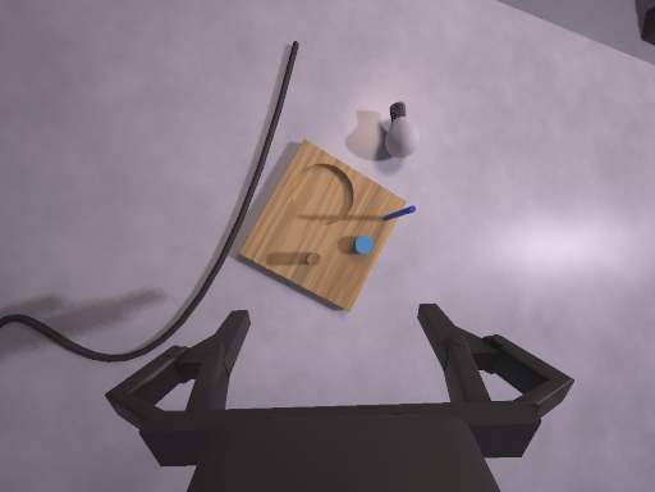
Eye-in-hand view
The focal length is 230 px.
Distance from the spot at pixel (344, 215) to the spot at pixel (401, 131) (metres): 0.084
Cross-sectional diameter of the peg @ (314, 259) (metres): 0.011
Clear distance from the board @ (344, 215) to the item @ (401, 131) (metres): 0.029
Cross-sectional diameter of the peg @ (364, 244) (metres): 0.016
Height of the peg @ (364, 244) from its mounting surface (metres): 0.009
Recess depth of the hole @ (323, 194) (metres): 0.005
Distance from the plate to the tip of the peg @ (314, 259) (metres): 0.021
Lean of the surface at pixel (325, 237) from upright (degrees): 90
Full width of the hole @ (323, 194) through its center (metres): 0.054
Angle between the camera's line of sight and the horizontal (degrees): 81
